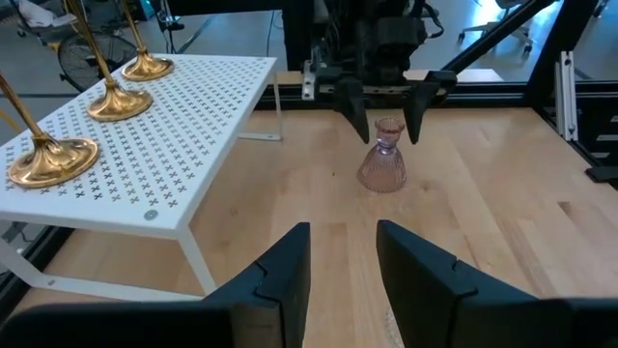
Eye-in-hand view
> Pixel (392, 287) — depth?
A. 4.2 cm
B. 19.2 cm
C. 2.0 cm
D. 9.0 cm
D.
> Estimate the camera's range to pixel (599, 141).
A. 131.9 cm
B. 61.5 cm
B.
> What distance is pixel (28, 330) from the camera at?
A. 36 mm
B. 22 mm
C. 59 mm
A.
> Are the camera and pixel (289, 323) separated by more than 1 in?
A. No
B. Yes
B.
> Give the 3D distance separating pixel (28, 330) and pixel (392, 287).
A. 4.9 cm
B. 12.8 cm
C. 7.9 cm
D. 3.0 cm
C.
